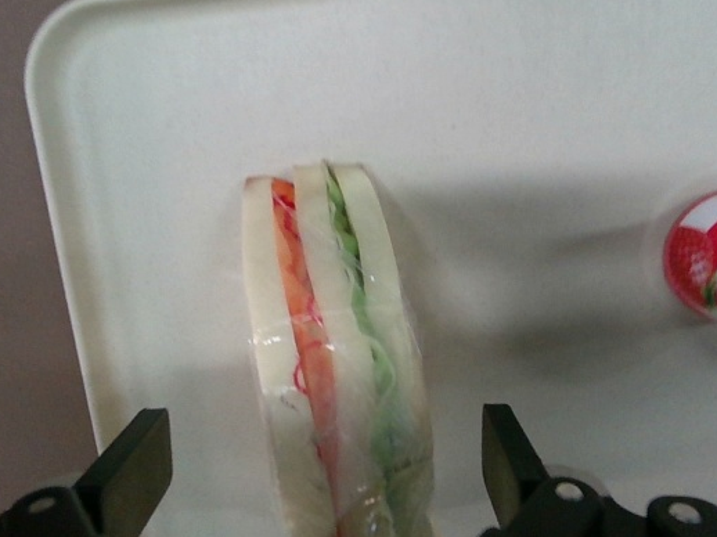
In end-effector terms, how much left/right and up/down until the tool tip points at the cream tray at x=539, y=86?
77 mm right and 94 mm up
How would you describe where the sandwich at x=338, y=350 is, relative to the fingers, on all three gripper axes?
6 mm right, 21 mm up and 19 mm back
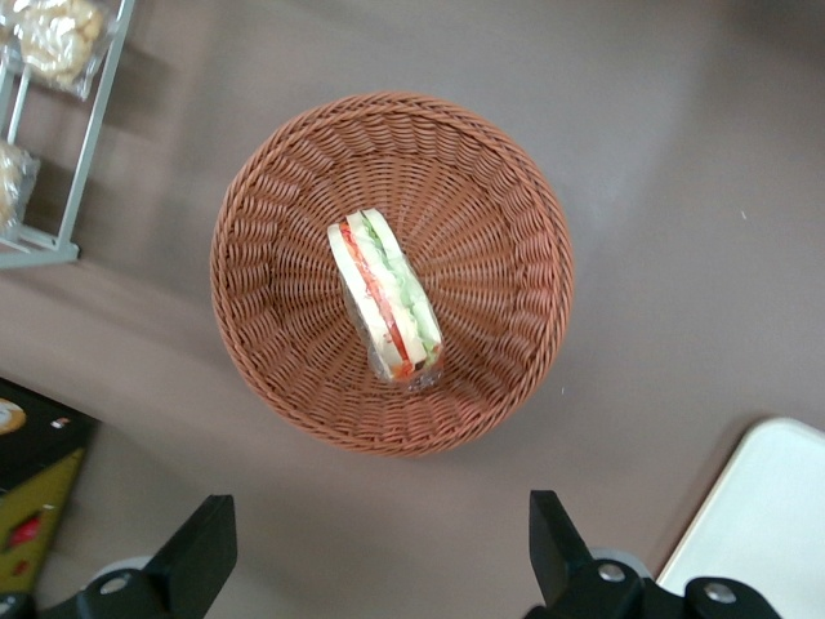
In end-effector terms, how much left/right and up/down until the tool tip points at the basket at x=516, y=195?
95 mm right and 109 mm up
